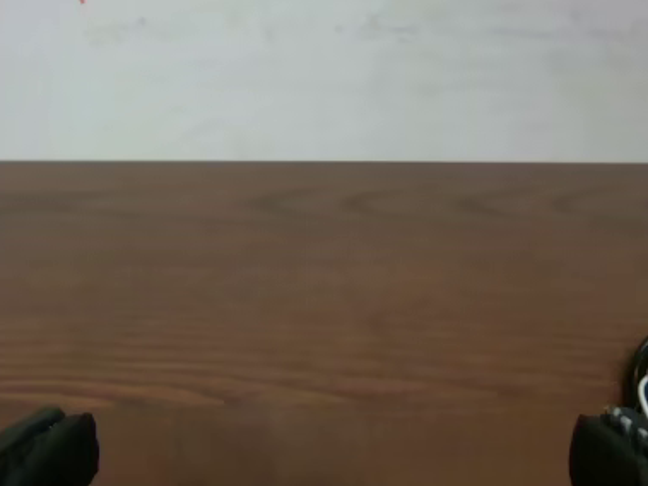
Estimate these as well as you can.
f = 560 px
> Guess how far point (457,260) is from the lens. No need to be exact.
approx. 45 centimetres
> Camera distance of point (377,240)? No need to be exact.
approx. 48 centimetres
> Which has the lower depth value, point (187,464) or point (88,178)?
point (187,464)
> Between point (187,464) and point (457,260), what's the distance? No need to be exact.
approx. 26 centimetres
> What's the distance to point (554,110) from the camera position? No need to be exact.
approx. 60 centimetres
> Please estimate how far point (88,178) lies from point (327,353). No need to be exact.
approx. 35 centimetres
> does point (327,353) sit further than 70 centimetres away from the lens
Reply YES or NO.
NO
